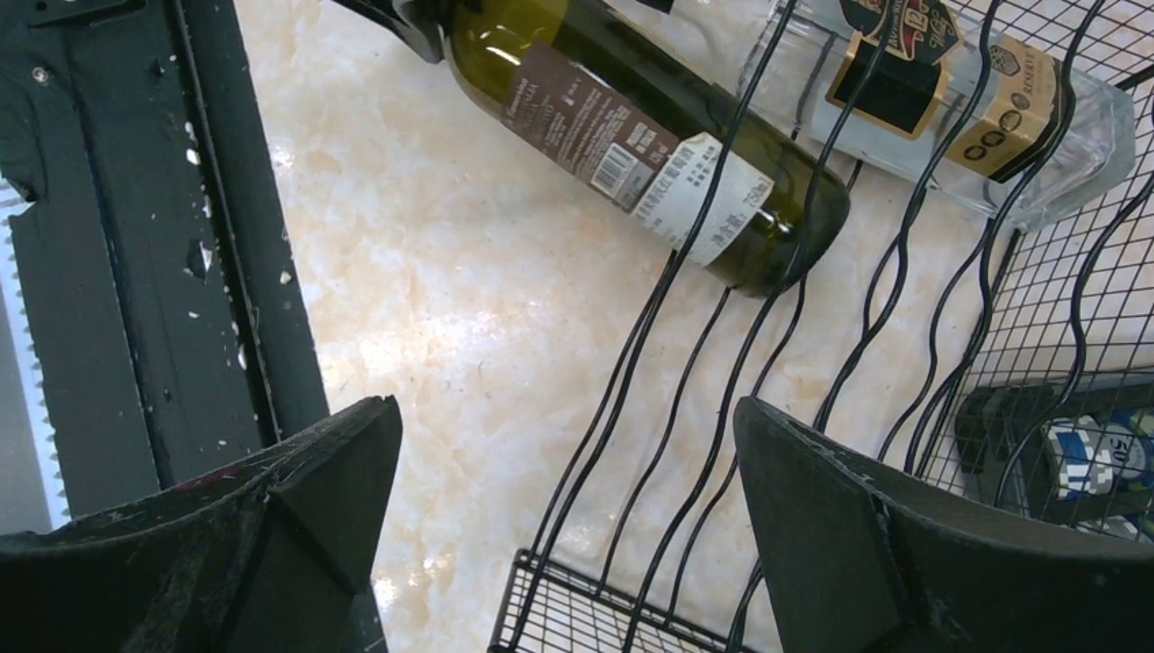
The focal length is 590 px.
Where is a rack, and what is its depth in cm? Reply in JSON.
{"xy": [1055, 350], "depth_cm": 34.3}
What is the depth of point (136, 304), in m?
0.34
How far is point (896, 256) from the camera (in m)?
0.35
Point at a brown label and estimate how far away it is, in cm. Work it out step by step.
Pixel: (574, 119)
Endpoints: (515, 76), (653, 175)
Span in the image = √((653 − 515)² + (175 − 76)²) = 170 px
Physical span ≈ 7.8 cm
Depth = focal length × physical span ÷ span in the image = 590 × 7.8 ÷ 170 = 27.1 cm
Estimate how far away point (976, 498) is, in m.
0.32
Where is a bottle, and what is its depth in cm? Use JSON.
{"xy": [554, 64], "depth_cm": 26.1}
